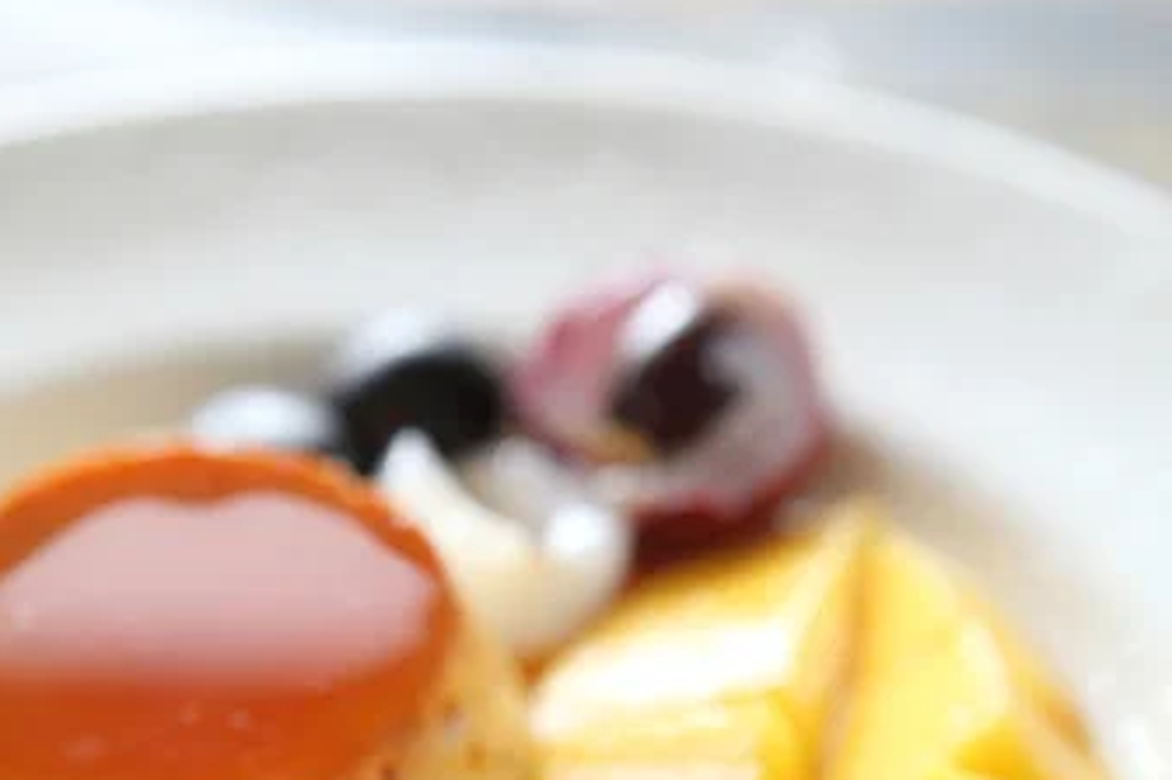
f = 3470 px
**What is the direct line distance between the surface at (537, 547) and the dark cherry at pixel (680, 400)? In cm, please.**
2.2 centimetres

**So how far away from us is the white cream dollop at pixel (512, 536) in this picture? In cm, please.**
36.5 centimetres

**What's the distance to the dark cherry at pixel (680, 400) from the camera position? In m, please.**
0.371 metres

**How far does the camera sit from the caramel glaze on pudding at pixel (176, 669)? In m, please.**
0.321 metres

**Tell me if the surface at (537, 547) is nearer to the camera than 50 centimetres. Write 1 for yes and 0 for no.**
1

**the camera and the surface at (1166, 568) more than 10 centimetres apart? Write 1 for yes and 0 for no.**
1

